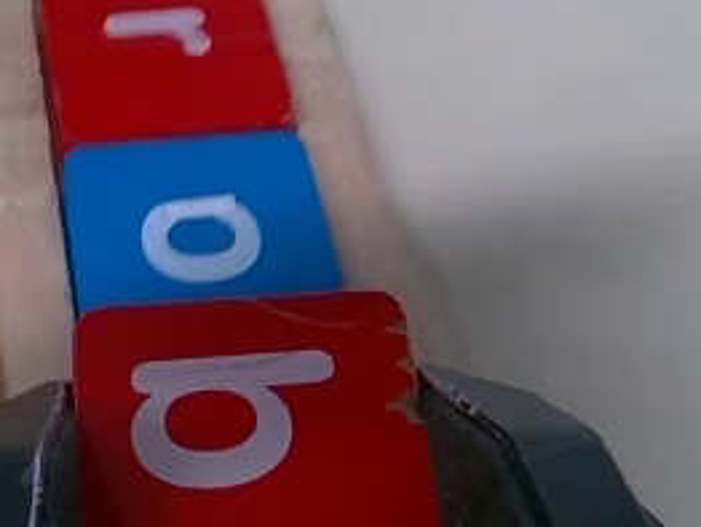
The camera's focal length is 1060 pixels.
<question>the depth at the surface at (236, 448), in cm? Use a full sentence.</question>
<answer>The surface at (236, 448) is at a depth of 9.4 cm.</answer>
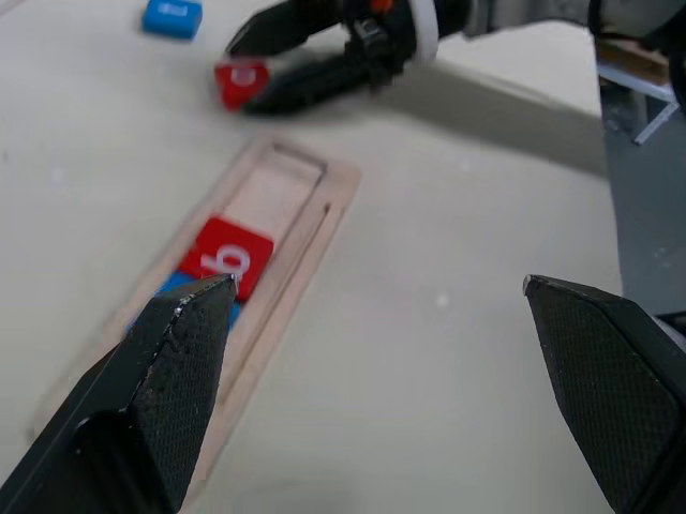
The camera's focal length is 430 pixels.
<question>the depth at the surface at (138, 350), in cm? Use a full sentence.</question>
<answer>The surface at (138, 350) is at a depth of 6.4 cm.</answer>
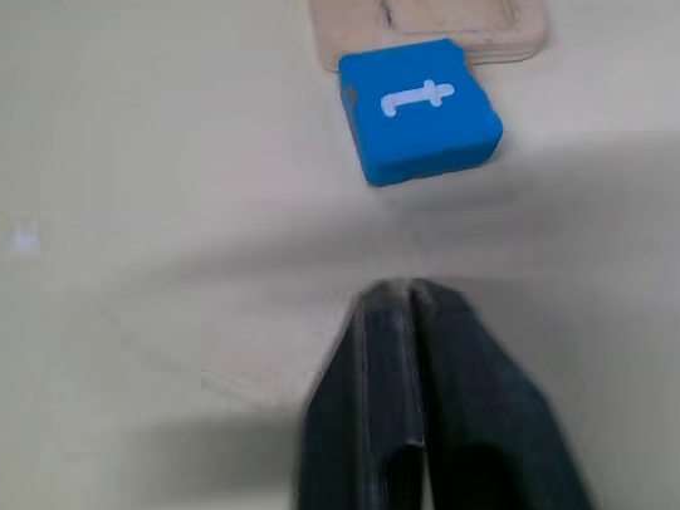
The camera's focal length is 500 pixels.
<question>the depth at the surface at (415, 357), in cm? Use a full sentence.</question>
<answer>The surface at (415, 357) is at a depth of 7.1 cm.</answer>
